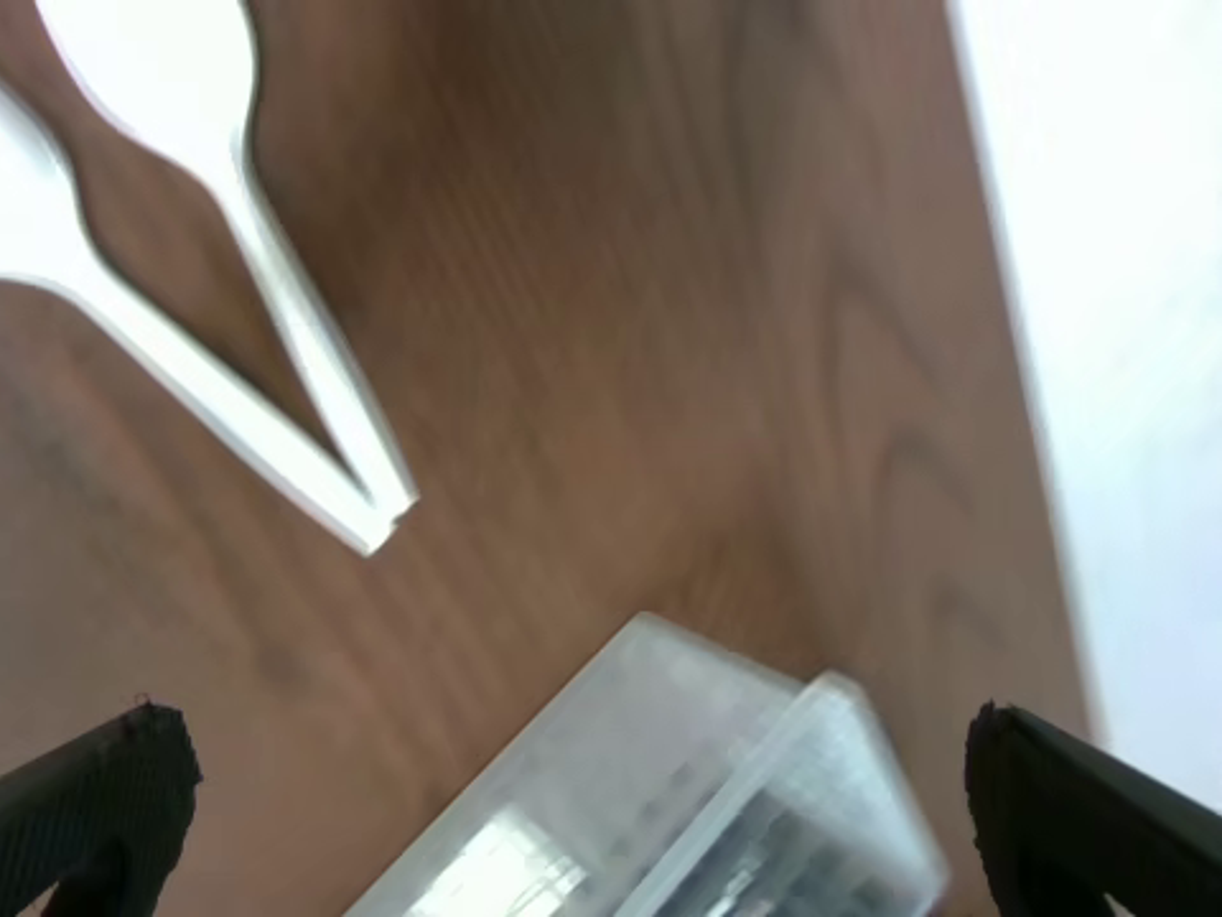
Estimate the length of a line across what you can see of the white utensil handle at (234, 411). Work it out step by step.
True span: about 10.1 cm
Edge pixels: (82, 278), (380, 540)
Span in pixels = sqrt((380 - 82)^2 + (540 - 278)^2) = 397 px
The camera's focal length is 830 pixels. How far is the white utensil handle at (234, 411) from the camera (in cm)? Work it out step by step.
Distance = focal length * true span / span in pixels = 830 * 10.1 / 397 = 21.1 cm
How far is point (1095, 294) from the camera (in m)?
0.351
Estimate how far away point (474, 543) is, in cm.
26.2
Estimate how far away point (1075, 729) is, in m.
0.576
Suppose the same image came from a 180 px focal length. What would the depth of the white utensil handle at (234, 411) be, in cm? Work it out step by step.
Distance = focal length * true span / span in pixels = 180 * 10.1 / 397 = 4.6 cm
